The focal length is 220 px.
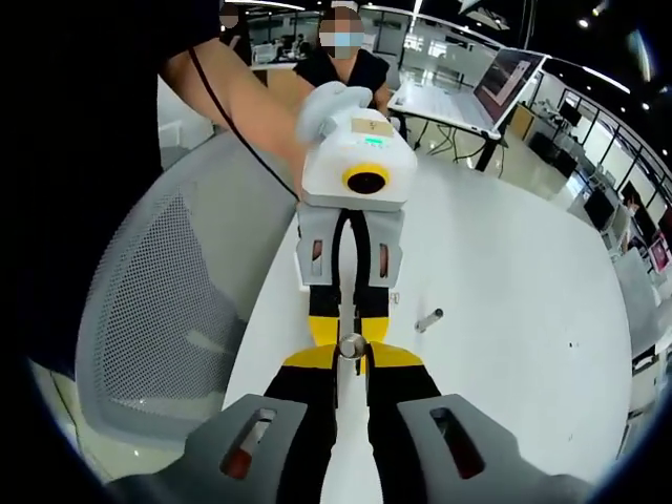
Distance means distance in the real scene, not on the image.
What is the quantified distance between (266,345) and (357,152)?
236mm

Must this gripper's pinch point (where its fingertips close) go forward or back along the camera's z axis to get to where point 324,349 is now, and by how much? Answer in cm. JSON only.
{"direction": "back", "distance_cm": 2.2}

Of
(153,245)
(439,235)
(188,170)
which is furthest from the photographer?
(439,235)

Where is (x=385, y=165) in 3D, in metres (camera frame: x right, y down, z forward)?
(0.022, -0.045, 0.112)

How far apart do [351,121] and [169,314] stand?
0.25 meters

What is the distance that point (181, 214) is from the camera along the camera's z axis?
199 millimetres

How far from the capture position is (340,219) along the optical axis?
16.9 cm

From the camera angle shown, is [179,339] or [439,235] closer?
[179,339]

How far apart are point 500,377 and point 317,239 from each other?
12.47 inches

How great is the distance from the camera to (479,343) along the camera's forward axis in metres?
0.25

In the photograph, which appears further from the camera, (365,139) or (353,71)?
(353,71)

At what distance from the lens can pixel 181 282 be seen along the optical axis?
7.83 inches

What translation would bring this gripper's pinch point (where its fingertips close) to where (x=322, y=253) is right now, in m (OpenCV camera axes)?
(-0.020, -0.058, 0.032)

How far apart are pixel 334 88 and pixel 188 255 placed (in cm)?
22.5

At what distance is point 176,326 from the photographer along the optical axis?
0.612 ft

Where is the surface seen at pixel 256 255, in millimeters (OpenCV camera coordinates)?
(-129, 10, 309)

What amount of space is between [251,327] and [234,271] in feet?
0.26

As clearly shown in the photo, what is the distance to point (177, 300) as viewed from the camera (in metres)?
0.19

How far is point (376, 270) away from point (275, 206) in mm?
241

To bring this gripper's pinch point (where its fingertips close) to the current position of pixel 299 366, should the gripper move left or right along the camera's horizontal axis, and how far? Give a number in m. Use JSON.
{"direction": "left", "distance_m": 0.023}

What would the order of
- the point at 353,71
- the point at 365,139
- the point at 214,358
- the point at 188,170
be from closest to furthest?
the point at 365,139 → the point at 353,71 → the point at 188,170 → the point at 214,358

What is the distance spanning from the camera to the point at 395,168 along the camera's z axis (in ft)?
0.38

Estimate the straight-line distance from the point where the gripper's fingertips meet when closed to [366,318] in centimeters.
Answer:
3.1

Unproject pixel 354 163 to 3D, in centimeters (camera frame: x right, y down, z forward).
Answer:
(0.5, -4.5, 11.3)

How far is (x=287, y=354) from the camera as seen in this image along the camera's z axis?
0.24 m

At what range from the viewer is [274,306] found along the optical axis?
27.1 cm

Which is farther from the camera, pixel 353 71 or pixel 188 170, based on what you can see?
pixel 188 170
